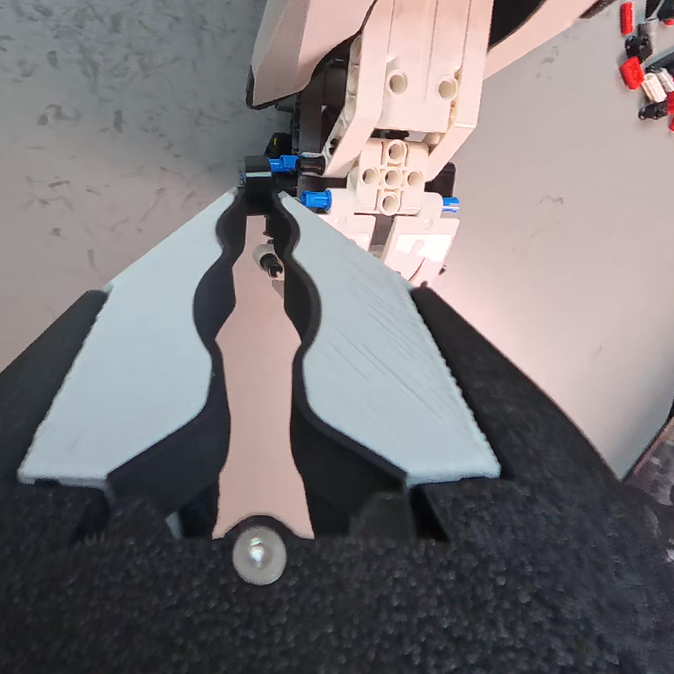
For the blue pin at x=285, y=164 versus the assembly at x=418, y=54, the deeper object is the blue pin.
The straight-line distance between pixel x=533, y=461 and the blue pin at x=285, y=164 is 112 millimetres.
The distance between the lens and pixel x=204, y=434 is 71 millimetres.
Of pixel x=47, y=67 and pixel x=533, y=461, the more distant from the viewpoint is pixel x=47, y=67.
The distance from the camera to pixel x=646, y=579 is 66 millimetres.
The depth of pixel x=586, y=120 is 275 millimetres.
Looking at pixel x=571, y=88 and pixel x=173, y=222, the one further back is pixel x=571, y=88.
